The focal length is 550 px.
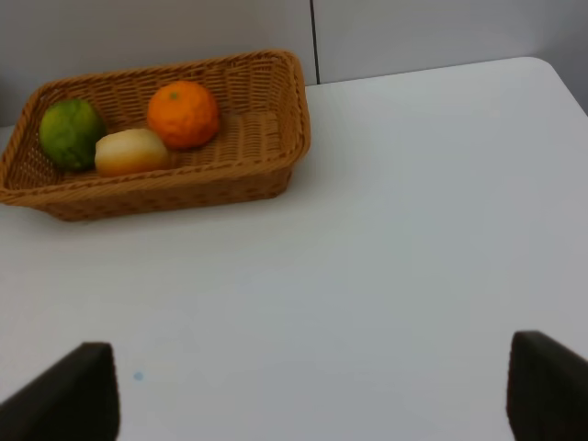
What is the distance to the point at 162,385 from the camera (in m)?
0.42

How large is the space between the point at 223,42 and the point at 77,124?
18.5 centimetres

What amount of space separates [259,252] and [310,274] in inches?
2.15

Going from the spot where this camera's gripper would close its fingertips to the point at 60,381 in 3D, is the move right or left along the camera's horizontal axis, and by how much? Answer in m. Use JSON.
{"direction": "left", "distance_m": 0.045}

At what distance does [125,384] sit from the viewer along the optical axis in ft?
1.39

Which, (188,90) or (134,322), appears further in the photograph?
(188,90)

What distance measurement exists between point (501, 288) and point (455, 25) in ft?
1.09

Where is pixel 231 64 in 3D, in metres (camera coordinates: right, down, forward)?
(-0.068, -0.176, 0.612)

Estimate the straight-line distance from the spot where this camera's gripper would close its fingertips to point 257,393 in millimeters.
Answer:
301

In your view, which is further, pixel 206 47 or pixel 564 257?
pixel 206 47

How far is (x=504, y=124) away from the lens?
585 millimetres

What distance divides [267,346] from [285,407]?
0.171ft

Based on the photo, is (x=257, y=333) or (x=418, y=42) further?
(x=418, y=42)

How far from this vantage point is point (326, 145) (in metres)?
0.60

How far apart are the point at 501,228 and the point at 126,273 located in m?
0.34

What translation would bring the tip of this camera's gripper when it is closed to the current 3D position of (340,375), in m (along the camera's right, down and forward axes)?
(0.029, 0.079, 0.286)

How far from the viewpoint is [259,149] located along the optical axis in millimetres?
585

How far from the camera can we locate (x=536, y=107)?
600mm

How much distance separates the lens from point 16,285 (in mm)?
510

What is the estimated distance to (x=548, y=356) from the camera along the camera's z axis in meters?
0.10

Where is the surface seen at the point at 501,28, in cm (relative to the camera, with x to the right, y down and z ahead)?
(23.6, -22.2, 63.7)

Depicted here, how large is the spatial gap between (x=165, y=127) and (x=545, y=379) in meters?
0.51

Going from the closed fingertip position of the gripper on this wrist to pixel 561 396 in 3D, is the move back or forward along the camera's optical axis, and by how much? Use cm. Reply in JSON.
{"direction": "back", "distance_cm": 2.2}

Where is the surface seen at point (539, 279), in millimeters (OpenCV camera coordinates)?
(195, 44, 444)

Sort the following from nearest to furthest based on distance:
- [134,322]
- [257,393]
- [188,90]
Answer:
1. [257,393]
2. [134,322]
3. [188,90]

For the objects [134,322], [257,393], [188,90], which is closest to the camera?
[257,393]

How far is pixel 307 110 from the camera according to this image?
1.728 feet
